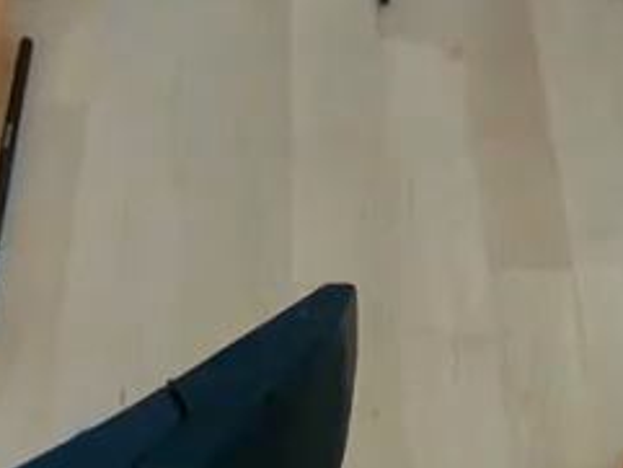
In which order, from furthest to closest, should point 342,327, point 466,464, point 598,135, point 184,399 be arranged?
point 598,135 → point 466,464 → point 342,327 → point 184,399

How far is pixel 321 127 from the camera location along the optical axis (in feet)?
1.37

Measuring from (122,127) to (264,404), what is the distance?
340 mm

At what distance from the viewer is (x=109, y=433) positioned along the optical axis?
71 mm

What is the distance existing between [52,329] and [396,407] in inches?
5.66

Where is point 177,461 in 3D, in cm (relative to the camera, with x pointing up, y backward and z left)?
(-1.7, -6.5, 0.9)

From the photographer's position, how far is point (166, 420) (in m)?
0.07

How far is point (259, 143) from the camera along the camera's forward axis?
1.333 ft

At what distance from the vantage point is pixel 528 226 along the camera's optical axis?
414 mm

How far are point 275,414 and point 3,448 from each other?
0.952 ft

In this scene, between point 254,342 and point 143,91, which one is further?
point 143,91

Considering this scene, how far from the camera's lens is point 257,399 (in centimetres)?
7.5

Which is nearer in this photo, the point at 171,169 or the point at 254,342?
the point at 254,342

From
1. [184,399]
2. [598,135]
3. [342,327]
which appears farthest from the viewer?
[598,135]

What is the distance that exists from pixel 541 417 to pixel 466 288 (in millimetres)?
68

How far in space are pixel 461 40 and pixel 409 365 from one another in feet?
0.62

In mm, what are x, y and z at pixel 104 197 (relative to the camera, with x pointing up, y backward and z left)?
(17, -383, 88)

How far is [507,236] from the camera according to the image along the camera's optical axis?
0.41 metres

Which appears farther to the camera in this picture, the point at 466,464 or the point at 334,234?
the point at 334,234

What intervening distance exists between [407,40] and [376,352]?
6.89 inches

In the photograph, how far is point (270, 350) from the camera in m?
0.09

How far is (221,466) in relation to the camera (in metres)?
0.07

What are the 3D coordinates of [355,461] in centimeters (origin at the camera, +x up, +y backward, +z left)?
(-9.4, -35.5, -2.0)
